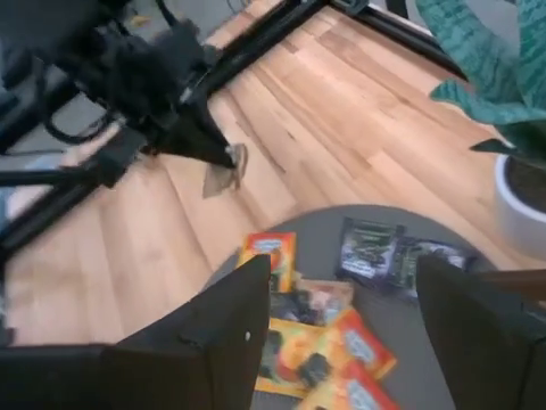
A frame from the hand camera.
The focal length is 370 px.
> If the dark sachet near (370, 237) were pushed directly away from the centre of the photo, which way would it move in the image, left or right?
right
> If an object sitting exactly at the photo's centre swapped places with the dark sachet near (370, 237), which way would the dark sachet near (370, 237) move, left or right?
left
